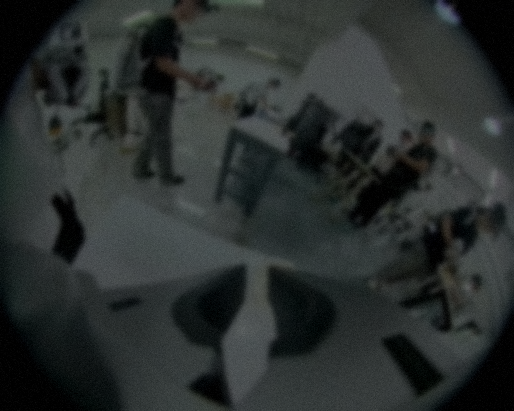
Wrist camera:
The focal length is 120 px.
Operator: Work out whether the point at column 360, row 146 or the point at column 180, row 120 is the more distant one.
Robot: The point at column 180, row 120 is deeper.
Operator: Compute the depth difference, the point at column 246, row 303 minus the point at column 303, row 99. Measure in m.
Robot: Just about -1.63 metres.
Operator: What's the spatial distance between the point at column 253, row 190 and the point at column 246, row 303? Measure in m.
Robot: It comes to 1.14 metres.
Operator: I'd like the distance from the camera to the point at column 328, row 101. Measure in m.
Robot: Depth: 2.21 metres.
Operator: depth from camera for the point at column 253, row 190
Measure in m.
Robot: About 1.27 metres from the camera.
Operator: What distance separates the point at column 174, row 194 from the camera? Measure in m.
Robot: I'd estimate 1.08 metres.
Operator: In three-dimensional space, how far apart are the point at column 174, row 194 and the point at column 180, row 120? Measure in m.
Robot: The distance is about 2.25 metres.
